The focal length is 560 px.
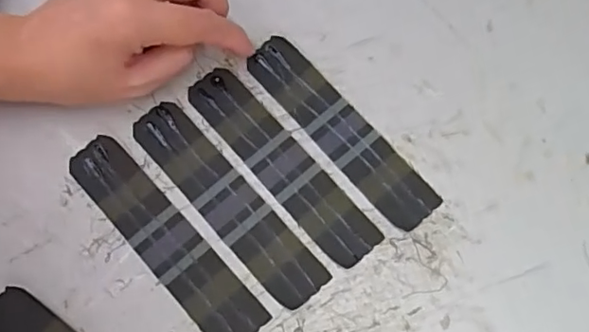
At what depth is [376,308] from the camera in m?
0.299

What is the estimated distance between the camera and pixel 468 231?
0.311 meters

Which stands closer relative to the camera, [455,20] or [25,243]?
[25,243]

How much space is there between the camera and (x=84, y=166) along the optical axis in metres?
0.315

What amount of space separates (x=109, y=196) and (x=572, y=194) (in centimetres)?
26.5

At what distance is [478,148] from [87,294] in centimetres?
23.3

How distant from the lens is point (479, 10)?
1.166 ft

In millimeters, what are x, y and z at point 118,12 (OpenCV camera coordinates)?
(-87, -76, 276)

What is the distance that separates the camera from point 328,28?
347 mm

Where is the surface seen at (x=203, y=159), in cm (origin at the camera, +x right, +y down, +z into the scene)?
(-5.2, -0.4, 31.9)

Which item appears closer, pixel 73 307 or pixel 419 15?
pixel 73 307

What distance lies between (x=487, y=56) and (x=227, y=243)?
19.6 cm

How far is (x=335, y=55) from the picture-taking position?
13.53 inches

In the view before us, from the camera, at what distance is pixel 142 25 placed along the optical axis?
28.1cm

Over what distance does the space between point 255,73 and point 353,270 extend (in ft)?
0.433

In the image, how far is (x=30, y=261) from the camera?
0.297 metres

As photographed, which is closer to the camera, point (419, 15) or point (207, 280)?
point (207, 280)

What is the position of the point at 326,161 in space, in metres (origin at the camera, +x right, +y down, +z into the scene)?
(0.018, -0.002, 0.321)

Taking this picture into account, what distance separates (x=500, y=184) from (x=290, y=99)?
0.132 metres

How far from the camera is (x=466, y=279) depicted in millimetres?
304

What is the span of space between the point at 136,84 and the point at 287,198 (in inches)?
4.12
